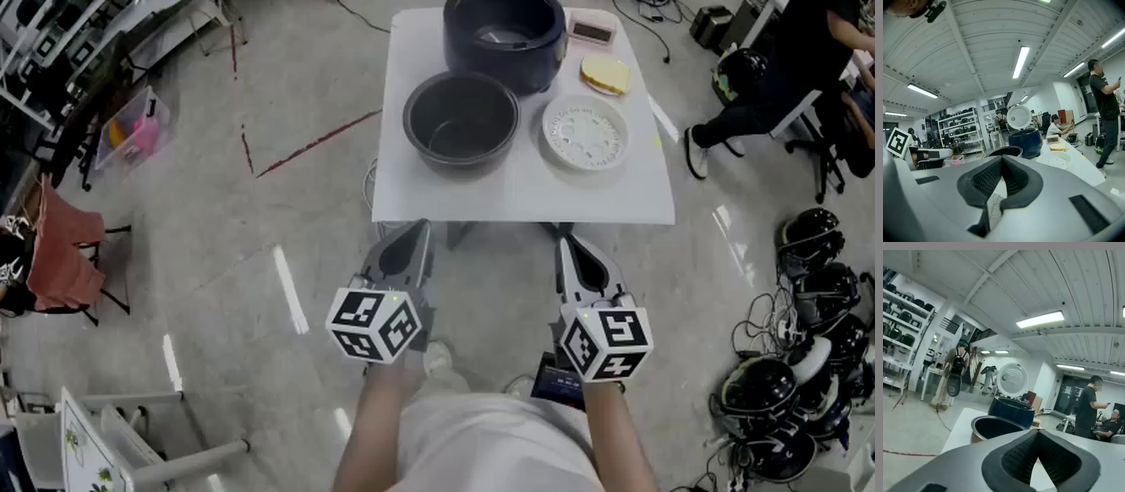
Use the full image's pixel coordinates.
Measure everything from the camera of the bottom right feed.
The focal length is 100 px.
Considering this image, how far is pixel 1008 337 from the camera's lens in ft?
12.690

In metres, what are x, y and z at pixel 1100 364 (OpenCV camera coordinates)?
(3.492, -0.361, 2.486)

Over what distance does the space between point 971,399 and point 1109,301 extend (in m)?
4.455

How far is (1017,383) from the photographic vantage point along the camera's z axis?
77.3 cm

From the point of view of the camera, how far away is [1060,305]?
5.245ft

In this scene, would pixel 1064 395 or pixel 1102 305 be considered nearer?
pixel 1102 305

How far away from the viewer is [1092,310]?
4.007ft

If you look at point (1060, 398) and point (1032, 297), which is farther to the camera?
point (1060, 398)

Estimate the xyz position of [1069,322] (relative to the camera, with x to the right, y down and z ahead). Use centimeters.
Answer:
(145.7, -122.8, 185.1)

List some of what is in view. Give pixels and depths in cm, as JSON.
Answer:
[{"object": "pot", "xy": [993, 427], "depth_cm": 41.9}]

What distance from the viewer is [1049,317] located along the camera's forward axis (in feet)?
5.266

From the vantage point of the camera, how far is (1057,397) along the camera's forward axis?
4484 mm

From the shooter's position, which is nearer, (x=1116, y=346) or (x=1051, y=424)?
(x=1116, y=346)

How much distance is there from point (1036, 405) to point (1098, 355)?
2980 mm

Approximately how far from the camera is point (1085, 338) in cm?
197.7

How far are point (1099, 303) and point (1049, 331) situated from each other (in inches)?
59.81

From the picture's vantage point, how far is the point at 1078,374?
3.872m

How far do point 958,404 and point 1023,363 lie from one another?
10.370 feet
